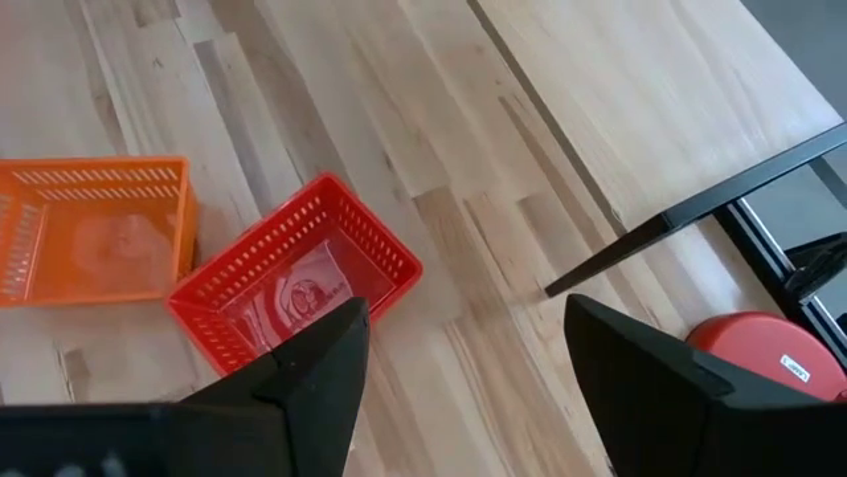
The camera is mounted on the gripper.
Tell the distance of the fingers tips to the basket located at 319,256. Report lengths in cm.
Answer:
roughly 30.1 cm
